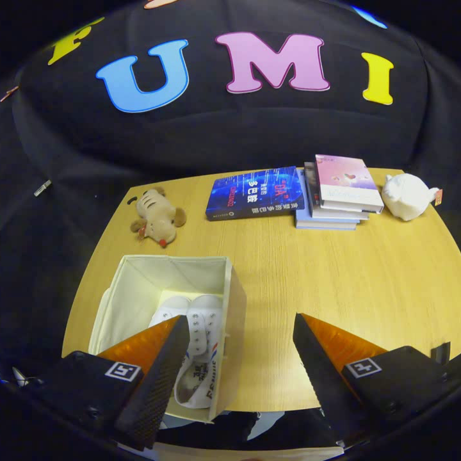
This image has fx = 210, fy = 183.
> Does nudging the white plush @ (406, 195) on its left side, as the camera sees it, move it closer or farther, relative to the small brown plush toy @ (158, 217)?
farther
> Knock the blue book @ (254, 193) into the white plush @ (406, 195): which way does the white plush @ (406, 195) go on camera, left or right?
right
> Would a leftward swipe starting at the small brown plush toy @ (158, 217), as seen by the camera, head toward the blue book @ (254, 193)?
no
